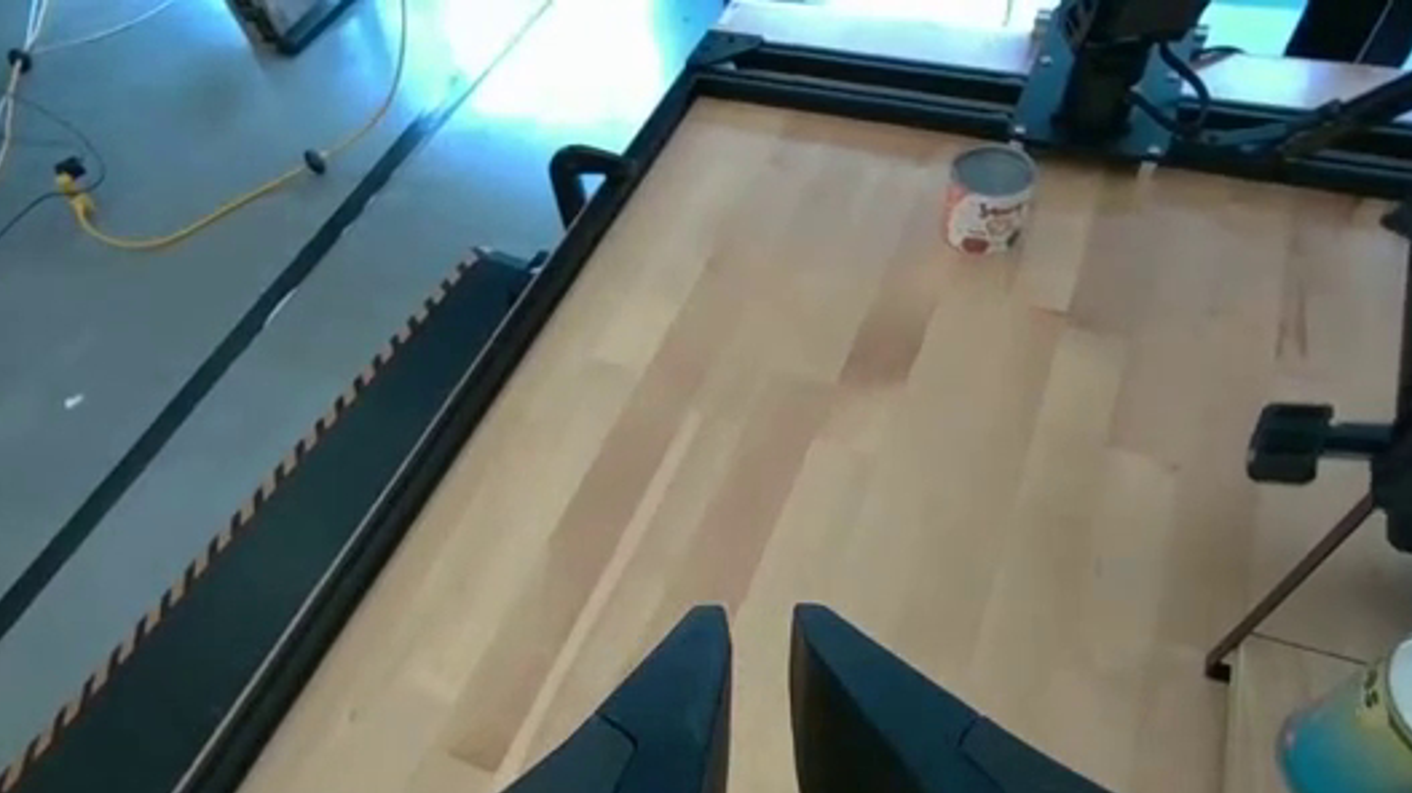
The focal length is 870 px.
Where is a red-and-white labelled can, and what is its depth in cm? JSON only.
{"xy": [995, 172], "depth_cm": 66.5}
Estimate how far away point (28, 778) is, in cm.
147.0
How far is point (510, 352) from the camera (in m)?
0.69
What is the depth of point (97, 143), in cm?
257.7
